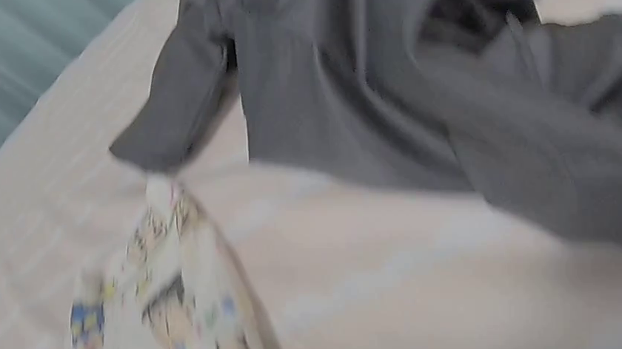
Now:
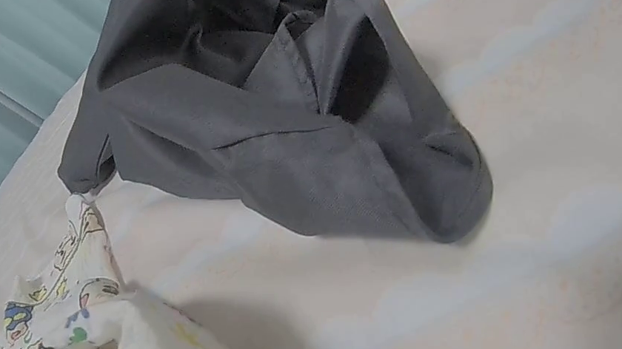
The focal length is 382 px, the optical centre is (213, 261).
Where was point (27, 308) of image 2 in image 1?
[96, 308]
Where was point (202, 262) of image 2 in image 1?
[426, 265]
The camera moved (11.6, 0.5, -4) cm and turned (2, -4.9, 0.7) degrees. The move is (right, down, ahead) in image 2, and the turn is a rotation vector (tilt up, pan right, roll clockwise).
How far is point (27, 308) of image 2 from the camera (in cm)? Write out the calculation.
Match in image 1: (96, 308)
Lens distortion: too large to triangulate
Depth ≈ 35.0 cm
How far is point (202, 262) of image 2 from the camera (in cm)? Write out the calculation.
Match in image 1: (426, 265)
Lens distortion: too large to triangulate
Depth ≈ 19.2 cm
